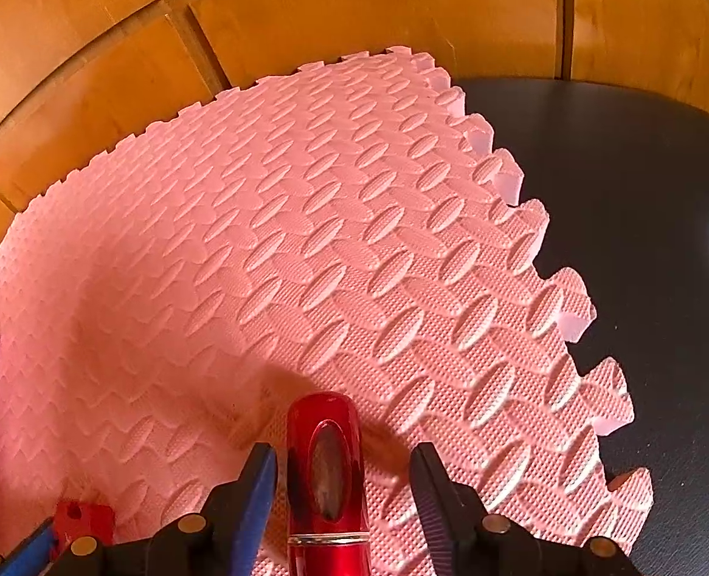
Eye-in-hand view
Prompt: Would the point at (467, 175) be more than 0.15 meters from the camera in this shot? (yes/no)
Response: Yes

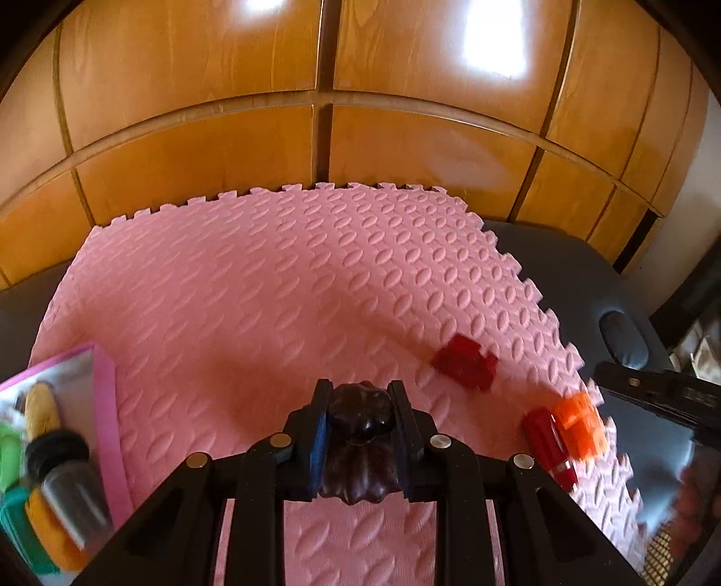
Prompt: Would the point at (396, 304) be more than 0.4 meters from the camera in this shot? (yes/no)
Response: No

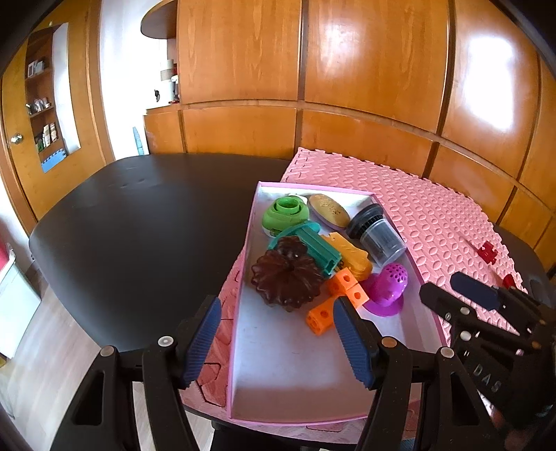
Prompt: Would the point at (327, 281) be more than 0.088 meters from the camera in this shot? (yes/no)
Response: Yes

